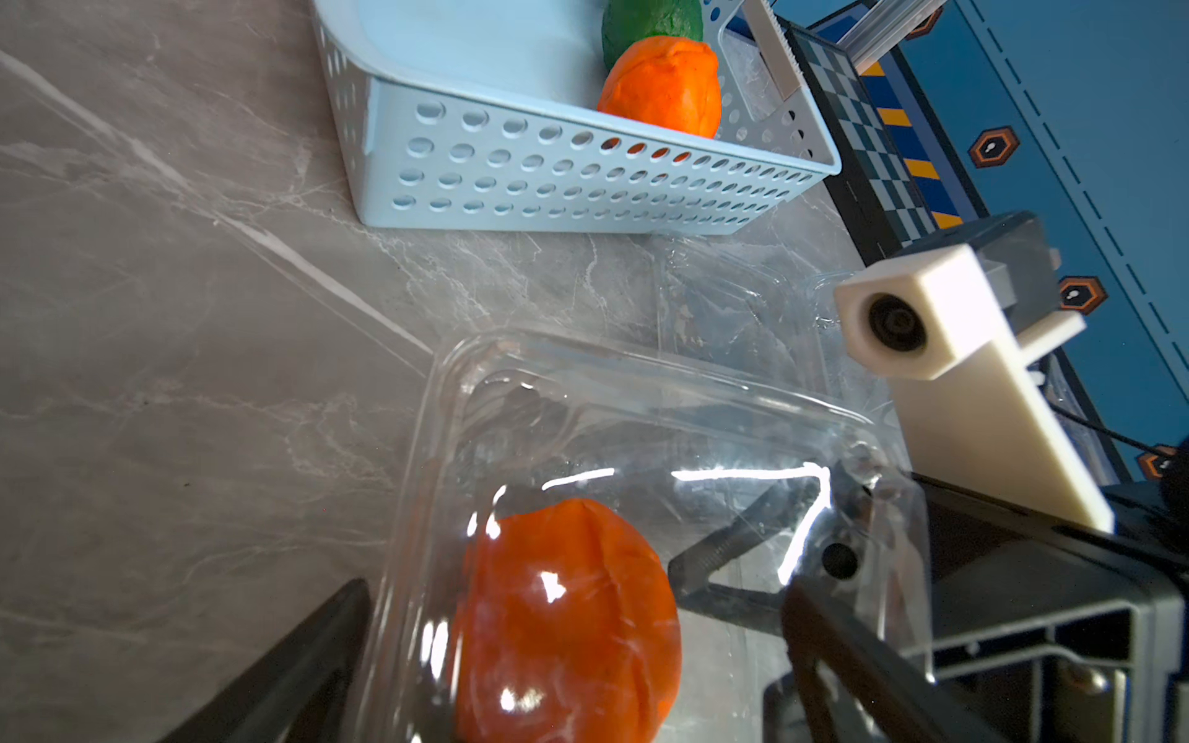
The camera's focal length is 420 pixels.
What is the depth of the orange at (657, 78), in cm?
24.6
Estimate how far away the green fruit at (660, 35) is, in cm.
28.1
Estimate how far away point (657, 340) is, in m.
0.251
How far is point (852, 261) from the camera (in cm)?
44.6
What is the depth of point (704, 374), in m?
0.262
